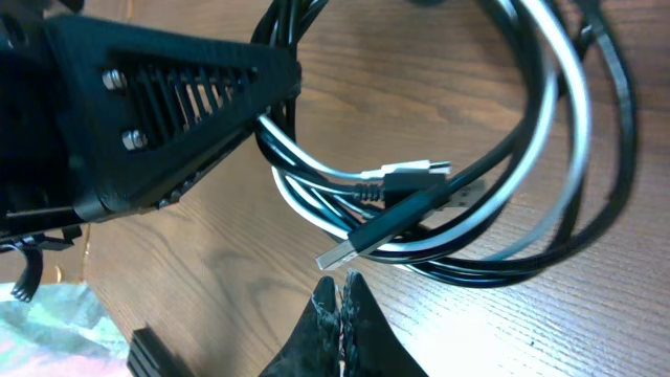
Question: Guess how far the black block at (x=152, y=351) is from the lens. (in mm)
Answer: ~501 millimetres

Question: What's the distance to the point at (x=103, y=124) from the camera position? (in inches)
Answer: ~4.1 inches

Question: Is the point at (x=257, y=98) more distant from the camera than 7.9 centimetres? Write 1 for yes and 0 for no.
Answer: 1

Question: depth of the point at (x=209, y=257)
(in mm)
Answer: ~452 millimetres

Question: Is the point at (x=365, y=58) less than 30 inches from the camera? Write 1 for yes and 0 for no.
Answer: 1

